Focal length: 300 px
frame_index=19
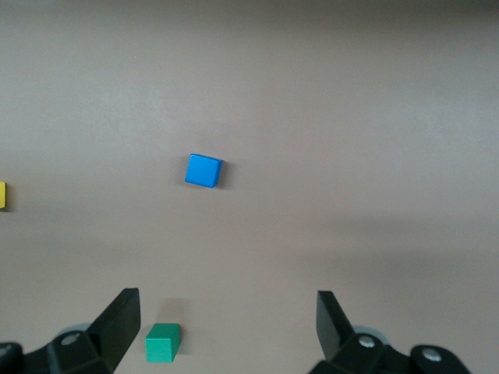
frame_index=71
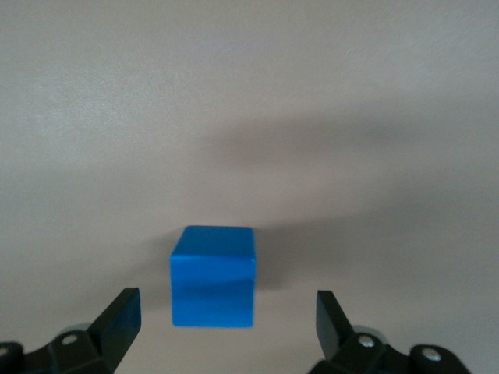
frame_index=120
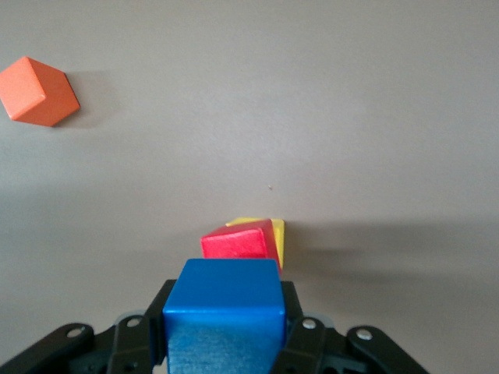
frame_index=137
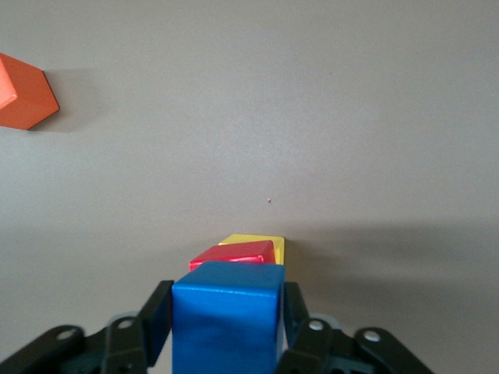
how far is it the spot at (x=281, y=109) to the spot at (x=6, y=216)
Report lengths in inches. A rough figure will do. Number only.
13
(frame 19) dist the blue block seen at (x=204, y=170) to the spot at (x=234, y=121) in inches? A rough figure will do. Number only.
4
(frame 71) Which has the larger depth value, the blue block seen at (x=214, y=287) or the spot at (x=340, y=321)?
blue block seen at (x=214, y=287)
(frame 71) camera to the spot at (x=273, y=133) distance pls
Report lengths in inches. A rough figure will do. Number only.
8
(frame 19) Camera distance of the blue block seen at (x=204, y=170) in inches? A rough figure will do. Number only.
20
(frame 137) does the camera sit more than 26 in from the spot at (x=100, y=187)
no
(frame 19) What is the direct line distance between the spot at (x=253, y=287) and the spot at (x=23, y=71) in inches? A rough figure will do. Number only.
23
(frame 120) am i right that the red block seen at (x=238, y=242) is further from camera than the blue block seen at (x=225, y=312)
yes
